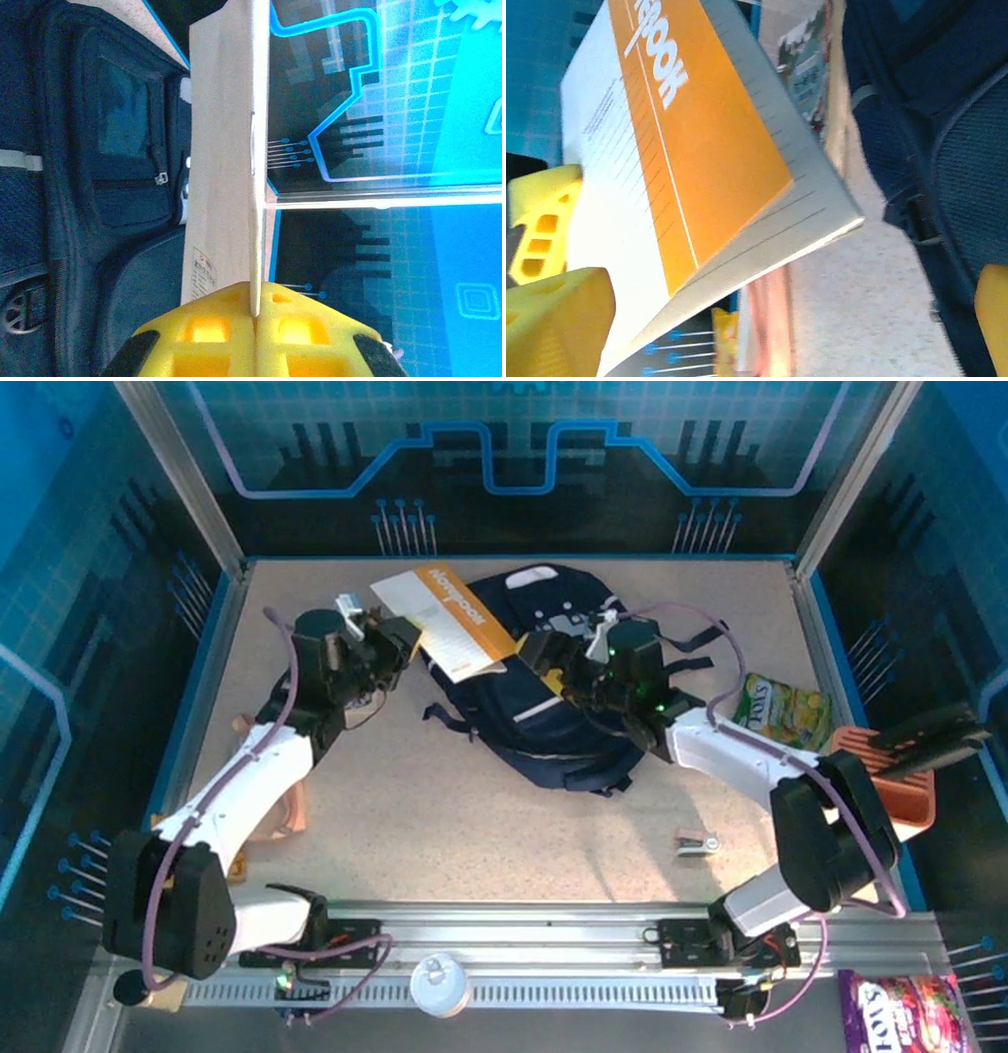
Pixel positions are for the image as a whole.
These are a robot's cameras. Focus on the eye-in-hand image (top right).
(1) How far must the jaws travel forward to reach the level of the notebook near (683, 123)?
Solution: About 7.2 centimetres.
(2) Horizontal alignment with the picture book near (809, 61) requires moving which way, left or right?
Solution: Right for the picture book near (809, 61).
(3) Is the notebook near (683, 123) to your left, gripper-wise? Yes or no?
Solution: Yes.
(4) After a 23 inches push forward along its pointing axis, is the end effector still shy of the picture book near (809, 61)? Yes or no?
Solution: No.
